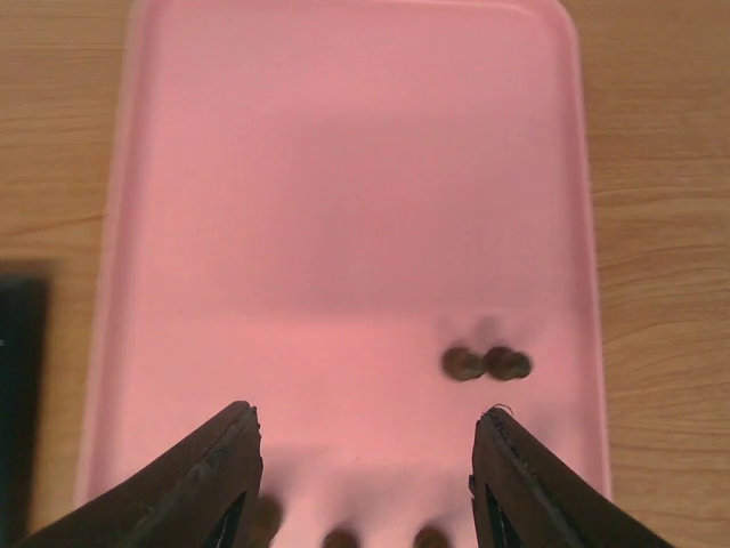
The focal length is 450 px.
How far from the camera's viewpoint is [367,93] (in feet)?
0.746

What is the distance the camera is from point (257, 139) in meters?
0.220

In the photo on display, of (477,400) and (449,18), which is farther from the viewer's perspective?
(449,18)

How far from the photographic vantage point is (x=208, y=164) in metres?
0.216

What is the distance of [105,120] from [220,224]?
8.0 centimetres

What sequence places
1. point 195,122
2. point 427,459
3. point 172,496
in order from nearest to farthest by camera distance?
1. point 172,496
2. point 427,459
3. point 195,122

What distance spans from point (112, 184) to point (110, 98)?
0.045m

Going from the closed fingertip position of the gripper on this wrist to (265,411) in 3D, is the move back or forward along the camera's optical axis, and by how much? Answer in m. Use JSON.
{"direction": "forward", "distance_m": 0.102}

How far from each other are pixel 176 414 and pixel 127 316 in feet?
0.162

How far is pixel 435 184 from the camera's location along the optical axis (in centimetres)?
22.0

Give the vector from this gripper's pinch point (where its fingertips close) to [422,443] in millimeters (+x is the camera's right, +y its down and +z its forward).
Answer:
(24, 42, 104)

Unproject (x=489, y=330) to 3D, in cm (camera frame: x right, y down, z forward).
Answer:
(5.8, 2.7, 20.9)

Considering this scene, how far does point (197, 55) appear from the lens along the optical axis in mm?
226

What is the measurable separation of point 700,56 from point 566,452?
22.7 cm

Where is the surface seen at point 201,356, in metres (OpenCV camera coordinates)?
(-0.074, 0.037, 0.200)

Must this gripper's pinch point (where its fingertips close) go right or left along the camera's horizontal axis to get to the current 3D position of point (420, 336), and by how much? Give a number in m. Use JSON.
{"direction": "right", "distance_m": 0.024}

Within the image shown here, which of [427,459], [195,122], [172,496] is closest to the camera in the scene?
[172,496]

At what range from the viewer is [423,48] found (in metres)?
0.234

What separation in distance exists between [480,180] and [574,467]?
0.141 meters

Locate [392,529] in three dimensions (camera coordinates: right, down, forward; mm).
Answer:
(12, 111, 192)

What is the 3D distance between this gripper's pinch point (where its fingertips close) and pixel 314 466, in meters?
0.114

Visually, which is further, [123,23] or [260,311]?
[123,23]

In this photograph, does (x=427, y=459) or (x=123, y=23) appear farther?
(x=123, y=23)

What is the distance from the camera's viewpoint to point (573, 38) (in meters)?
0.238

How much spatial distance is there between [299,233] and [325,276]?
0.024 m

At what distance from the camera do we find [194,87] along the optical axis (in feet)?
0.730

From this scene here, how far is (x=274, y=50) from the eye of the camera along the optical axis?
229mm
